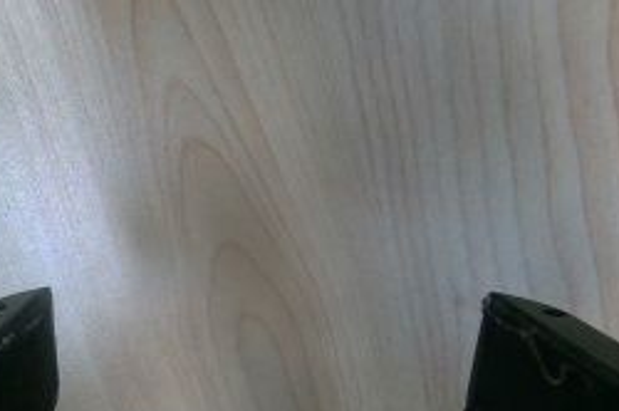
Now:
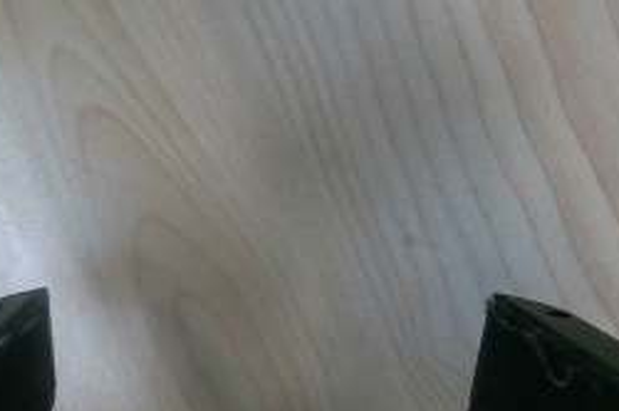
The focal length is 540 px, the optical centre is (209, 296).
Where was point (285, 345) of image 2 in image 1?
[329, 374]
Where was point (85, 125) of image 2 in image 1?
[187, 154]
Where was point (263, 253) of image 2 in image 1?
[325, 292]
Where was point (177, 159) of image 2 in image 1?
[264, 197]
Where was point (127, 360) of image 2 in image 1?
[188, 365]
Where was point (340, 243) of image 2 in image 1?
[395, 294]
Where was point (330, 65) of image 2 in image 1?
[420, 133]
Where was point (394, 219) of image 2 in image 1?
[449, 279]
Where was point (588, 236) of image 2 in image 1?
out of view
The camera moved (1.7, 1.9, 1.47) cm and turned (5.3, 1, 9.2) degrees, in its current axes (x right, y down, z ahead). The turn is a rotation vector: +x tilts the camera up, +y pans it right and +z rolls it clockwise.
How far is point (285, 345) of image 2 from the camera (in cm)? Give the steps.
Same point in image 1: (329, 374)
Lens distortion: small
With the camera's turn undone = (329, 374) rotated by (-5.3, -1, -9.2) degrees = (336, 405)
Shift in y = 405 − 345 = 60 px
Pixels from centre = 405 − 296 = 109 px
Depth = (focal length × move down − pixels from centre × move ahead) ÷ shift = (540 × 1.9 − 109 × 1.47) ÷ 60 = (1026 − 160.23) ÷ 60 = 865.77 ÷ 60 = 14.4 cm
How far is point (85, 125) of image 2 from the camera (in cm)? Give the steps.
Same point in image 1: (187, 154)
Lens distortion: small
With the camera's turn undone = (187, 154) rotated by (-5.3, -1, -9.2) degrees = (160, 212)
Shift in y = 212 − 125 = 87 px
Pixels from centre = 212 − 296 = -84 px
Depth = (focal length × move down − pixels from centre × move ahead) ÷ shift = (540 × 1.9 − (-84) × 1.47) ÷ 87 = (1026 − (-123.48)) ÷ 87 = 1149.48 ÷ 87 = 13.2 cm
